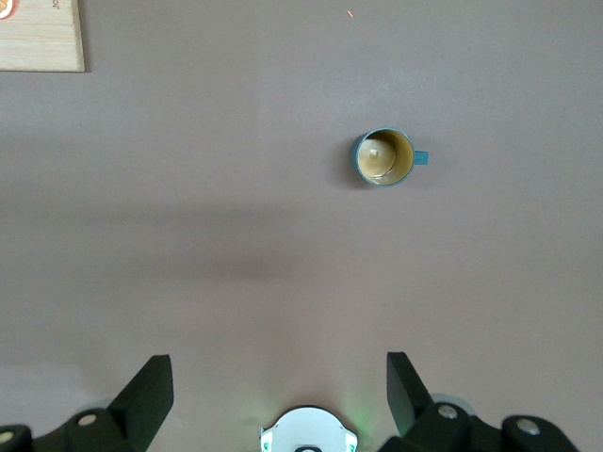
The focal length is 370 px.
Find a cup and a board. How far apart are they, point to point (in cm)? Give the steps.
Cup: at (383, 154), depth ≈ 59.6 cm
Board: at (40, 33), depth ≈ 54.5 cm
Gap in the image plane ≈ 55.5 cm
Depth gap = 59.6 - 54.5 = 5.1 cm
Total distance = sqrt(gap in the image plane^2 + depth gap^2) = sqrt(55.5^2 + 5.1^2) = 55.7 cm
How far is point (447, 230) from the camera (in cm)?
62.3
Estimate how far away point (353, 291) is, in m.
0.65
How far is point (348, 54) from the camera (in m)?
0.56
